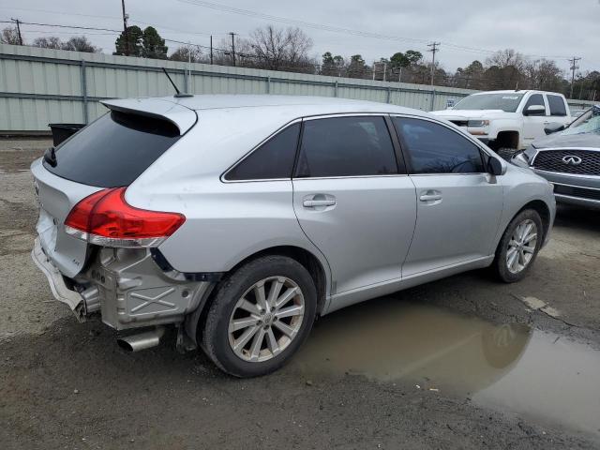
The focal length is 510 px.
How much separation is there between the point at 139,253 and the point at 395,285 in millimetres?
1916

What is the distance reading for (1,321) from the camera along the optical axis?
365 centimetres

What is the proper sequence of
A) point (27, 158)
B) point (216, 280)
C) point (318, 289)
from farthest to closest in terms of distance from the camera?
point (27, 158), point (318, 289), point (216, 280)

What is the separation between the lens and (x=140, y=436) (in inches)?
101

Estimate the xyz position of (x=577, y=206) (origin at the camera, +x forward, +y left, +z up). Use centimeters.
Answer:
(675, -365, 24)

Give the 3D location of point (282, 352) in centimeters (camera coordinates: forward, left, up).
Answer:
(317, 11, -79)

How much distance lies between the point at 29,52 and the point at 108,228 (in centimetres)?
1611

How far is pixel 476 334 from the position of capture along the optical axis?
3887 mm

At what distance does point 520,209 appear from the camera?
15.4 feet

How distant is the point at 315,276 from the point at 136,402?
4.18ft

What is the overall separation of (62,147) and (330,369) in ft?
7.53

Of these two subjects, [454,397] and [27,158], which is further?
[27,158]

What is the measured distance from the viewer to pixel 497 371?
11.1 ft

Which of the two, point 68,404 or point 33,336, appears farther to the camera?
point 33,336

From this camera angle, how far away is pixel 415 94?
24984 mm

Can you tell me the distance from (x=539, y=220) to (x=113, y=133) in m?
3.95

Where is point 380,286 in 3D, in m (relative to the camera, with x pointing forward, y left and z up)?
(3.61, -0.56, -0.43)

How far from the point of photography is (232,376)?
3072 millimetres

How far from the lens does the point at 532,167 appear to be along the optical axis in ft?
24.1

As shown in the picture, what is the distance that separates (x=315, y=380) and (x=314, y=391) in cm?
13

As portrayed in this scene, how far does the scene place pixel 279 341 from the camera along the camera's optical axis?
318 cm

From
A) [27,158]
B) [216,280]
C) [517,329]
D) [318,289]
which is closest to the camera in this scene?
[216,280]
